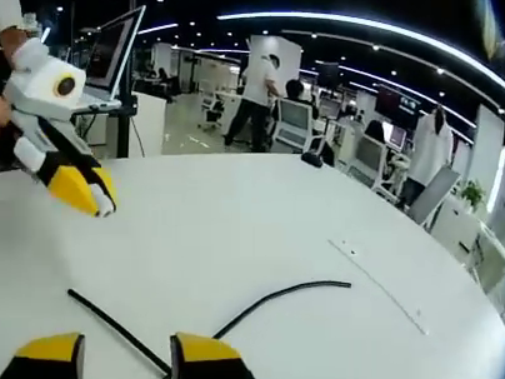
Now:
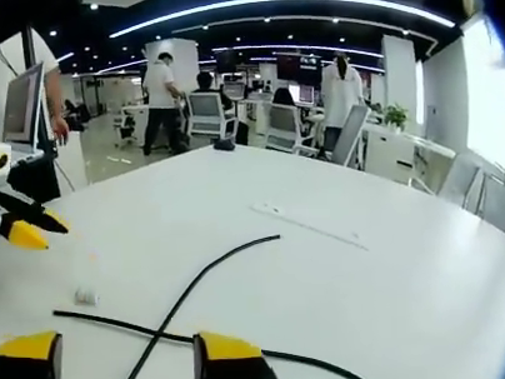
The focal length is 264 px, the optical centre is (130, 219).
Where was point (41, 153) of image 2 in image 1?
[118, 104]
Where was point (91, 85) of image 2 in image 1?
[189, 61]
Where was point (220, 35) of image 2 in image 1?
[326, 49]
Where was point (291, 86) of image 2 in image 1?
[385, 123]
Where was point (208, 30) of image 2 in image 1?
[316, 39]
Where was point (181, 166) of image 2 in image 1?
[264, 167]
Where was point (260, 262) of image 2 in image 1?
[324, 310]
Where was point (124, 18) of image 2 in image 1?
[235, 2]
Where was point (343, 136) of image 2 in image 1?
[425, 195]
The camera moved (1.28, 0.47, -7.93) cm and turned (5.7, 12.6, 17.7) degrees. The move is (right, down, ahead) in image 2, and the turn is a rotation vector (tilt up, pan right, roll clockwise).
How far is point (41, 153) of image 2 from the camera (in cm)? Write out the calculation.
Match in image 1: (118, 104)
Lens distortion: too large to triangulate
Estimated depth: about 63.1 cm
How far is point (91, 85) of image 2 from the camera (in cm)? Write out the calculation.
Match in image 1: (189, 61)
Lens distortion: too large to triangulate
Estimated depth: about 538.0 cm
